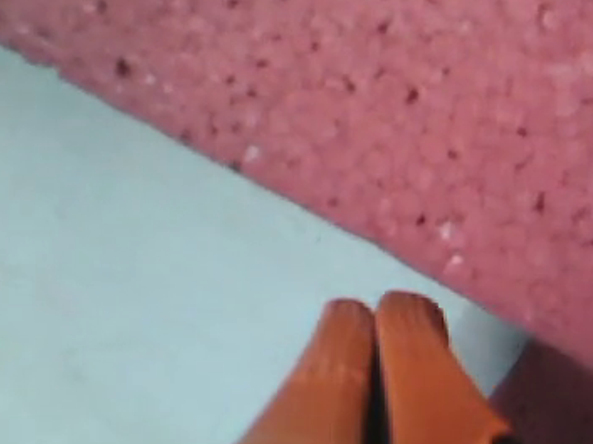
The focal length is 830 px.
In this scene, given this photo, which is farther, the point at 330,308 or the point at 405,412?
the point at 330,308

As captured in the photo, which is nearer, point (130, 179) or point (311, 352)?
point (311, 352)

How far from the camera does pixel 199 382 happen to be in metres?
0.192

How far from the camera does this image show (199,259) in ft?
0.591

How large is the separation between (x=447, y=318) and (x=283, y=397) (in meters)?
0.087

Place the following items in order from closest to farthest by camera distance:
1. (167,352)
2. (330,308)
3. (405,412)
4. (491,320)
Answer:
(405,412), (330,308), (491,320), (167,352)

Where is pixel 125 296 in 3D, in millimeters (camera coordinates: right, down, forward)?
(-37, 16, 189)

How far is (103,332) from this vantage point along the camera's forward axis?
0.636 ft

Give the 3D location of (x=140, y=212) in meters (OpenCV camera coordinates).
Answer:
(-0.033, -0.002, 0.179)

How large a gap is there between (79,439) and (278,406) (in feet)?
0.436

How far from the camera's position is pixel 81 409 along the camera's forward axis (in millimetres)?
204

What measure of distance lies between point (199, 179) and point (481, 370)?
0.231 ft

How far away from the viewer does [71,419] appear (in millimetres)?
206

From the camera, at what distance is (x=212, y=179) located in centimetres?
17.2

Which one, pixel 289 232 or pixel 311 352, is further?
pixel 289 232

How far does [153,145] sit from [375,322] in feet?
0.268

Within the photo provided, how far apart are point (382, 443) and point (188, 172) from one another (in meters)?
0.090

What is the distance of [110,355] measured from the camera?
0.196 m

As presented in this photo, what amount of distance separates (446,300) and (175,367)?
6.3cm

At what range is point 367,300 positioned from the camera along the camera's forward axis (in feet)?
0.566

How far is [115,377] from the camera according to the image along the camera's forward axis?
0.649 ft

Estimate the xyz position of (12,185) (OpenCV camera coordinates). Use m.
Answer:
(-0.060, -0.008, 0.185)

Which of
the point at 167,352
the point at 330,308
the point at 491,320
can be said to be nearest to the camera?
the point at 330,308
